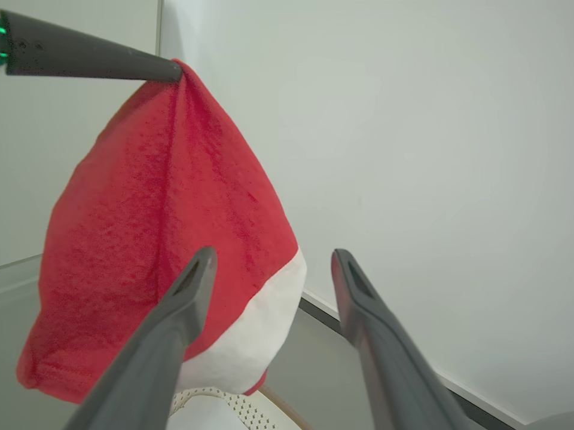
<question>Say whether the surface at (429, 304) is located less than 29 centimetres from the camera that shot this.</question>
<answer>no</answer>
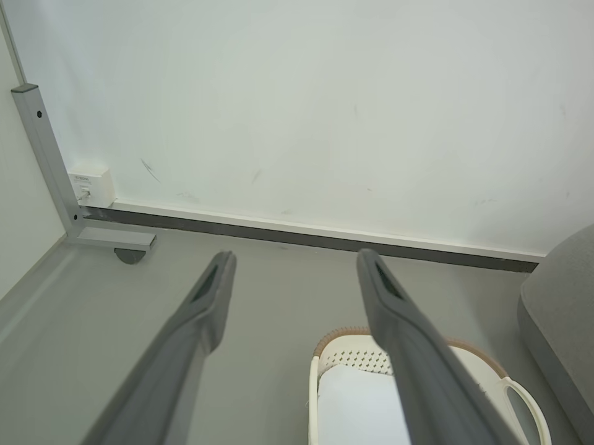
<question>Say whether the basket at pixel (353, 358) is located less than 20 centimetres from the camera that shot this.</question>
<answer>no</answer>
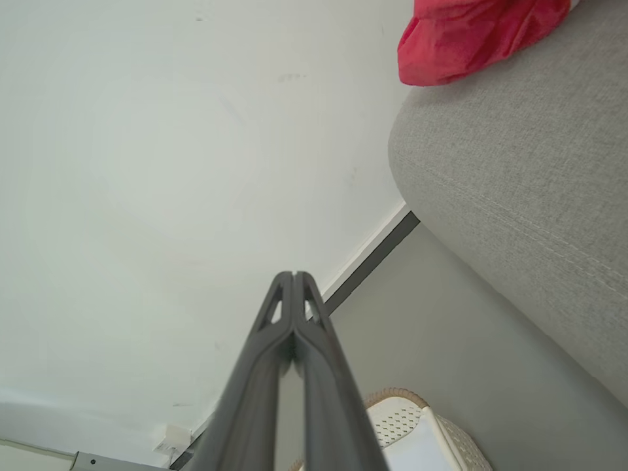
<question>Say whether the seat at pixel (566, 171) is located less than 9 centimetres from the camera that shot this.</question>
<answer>no</answer>
